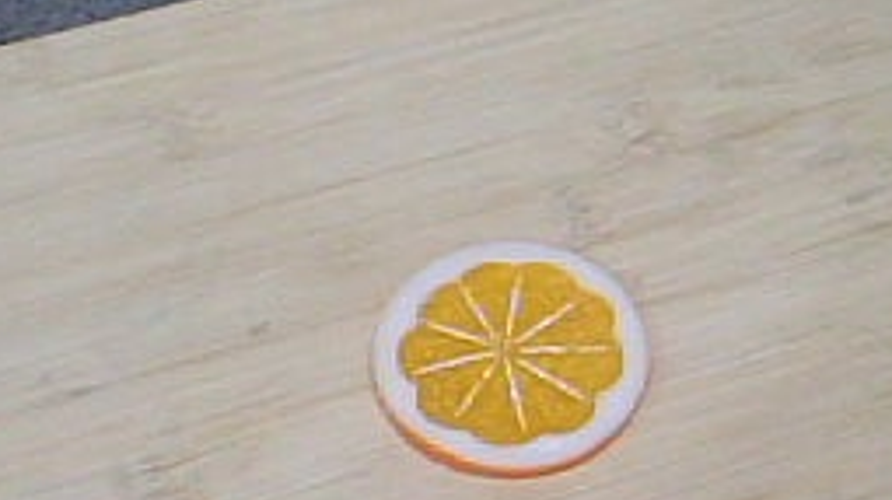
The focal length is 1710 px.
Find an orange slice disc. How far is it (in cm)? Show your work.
Pixel: (508, 347)
Opposite edges: (372, 358), (648, 358)
Span in pixels = 648 − 372 = 276 px
Real span ≈ 5.7 cm
Distance = focal length × real span ÷ span in pixels = 1710 × 5.7 ÷ 276 = 35.3 cm
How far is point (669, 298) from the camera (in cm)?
36.5
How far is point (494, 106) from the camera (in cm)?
40.3
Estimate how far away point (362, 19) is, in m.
0.423
